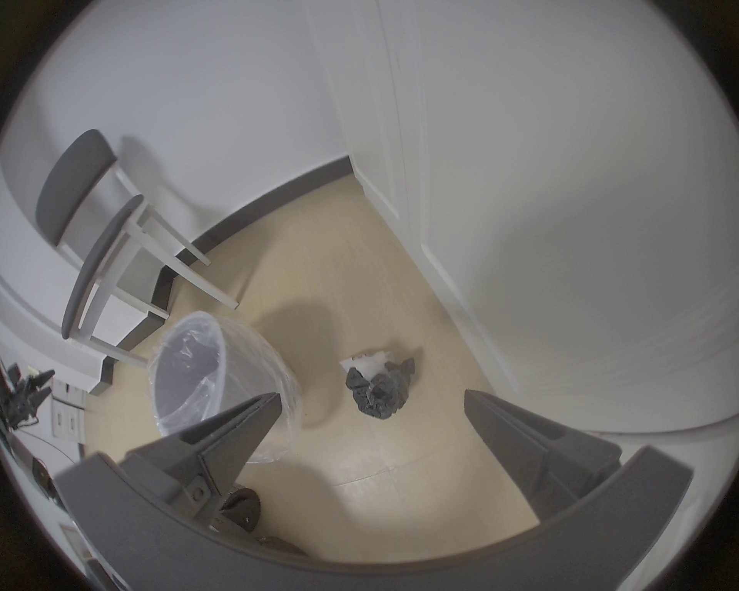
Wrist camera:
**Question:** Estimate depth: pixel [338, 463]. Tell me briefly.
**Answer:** The estimated depth of pixel [338, 463] from the camera is 340 mm.

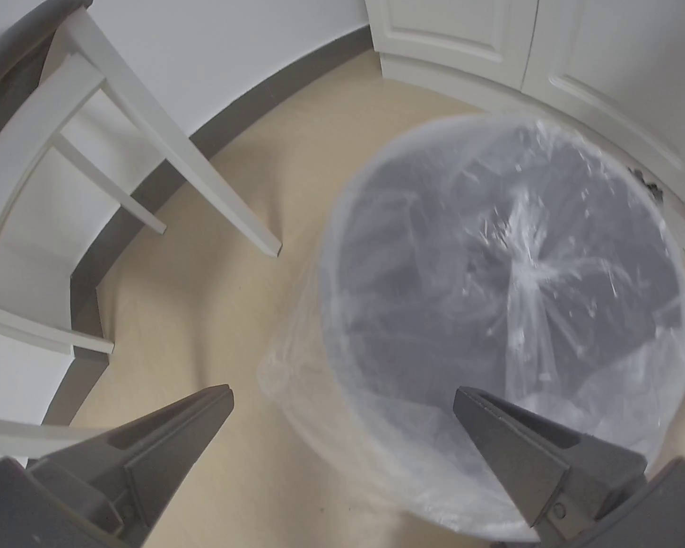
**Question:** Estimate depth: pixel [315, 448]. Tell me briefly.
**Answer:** The estimated depth of pixel [315, 448] from the camera is 294 mm.

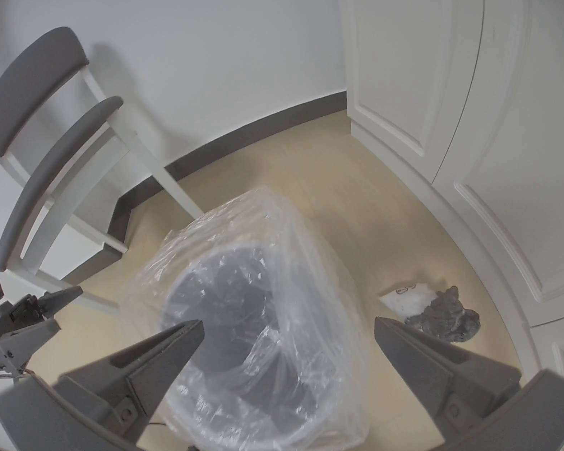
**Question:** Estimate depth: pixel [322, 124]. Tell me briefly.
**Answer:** The estimated depth of pixel [322, 124] from the camera is 754 mm.

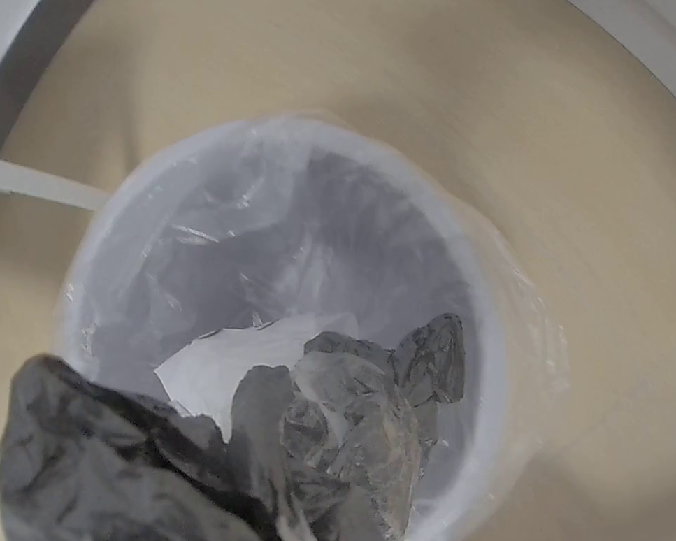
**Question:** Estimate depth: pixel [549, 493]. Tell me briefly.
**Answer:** The estimated depth of pixel [549, 493] from the camera is 320 mm.

